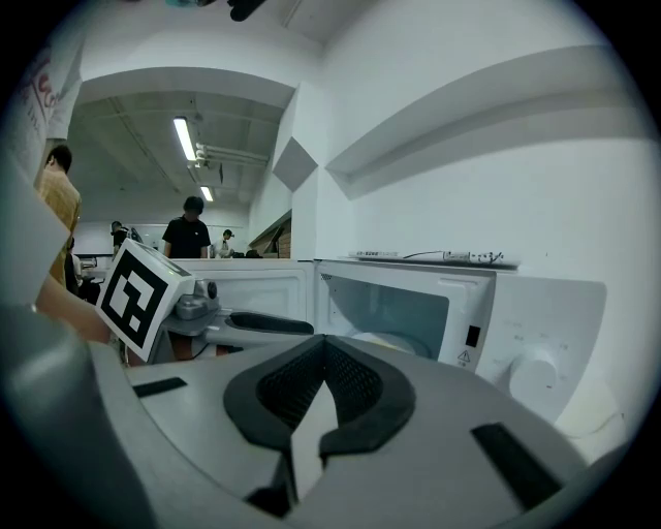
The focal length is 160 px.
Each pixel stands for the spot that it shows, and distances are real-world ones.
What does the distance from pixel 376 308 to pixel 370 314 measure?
3.1 cm

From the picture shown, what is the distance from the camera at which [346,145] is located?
1.876 feet

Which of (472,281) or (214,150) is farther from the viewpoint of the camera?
(214,150)

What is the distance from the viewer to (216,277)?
10.75 inches

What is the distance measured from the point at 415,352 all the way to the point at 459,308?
23.9cm

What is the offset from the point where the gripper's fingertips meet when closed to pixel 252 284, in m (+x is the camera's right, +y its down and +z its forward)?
(-0.160, -0.005, 0.209)

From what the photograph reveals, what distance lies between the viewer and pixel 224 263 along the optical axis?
0.917 feet

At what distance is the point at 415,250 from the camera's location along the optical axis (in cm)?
51.2

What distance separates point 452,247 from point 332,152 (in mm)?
668

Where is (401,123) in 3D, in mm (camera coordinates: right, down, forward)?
(243, -473, 398)

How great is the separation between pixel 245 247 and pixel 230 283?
528.2 centimetres

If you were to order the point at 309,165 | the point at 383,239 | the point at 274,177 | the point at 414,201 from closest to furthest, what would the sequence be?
the point at 414,201, the point at 383,239, the point at 309,165, the point at 274,177

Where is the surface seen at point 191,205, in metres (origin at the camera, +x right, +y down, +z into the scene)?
(-1.406, -0.584, 1.225)

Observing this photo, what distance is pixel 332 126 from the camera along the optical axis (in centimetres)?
66.6

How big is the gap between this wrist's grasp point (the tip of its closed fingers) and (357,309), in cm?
40.3

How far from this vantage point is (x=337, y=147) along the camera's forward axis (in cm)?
63.3

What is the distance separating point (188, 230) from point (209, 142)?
7.791 feet

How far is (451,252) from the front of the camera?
0.151 m

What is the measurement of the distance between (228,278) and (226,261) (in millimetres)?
34

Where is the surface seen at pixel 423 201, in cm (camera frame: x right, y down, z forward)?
(32.8, -21.1, 47.5)

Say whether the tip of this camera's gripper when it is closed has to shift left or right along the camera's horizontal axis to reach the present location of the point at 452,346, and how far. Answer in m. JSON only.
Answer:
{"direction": "right", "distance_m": 0.143}

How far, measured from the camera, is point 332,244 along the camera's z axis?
30.45 inches

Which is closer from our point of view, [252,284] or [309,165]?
[252,284]

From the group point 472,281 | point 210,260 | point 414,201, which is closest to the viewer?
point 472,281

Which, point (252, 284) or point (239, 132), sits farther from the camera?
point (239, 132)

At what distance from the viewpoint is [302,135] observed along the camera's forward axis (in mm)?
666

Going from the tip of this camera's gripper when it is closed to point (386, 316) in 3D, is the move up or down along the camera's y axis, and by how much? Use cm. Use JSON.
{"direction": "down", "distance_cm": 13.6}
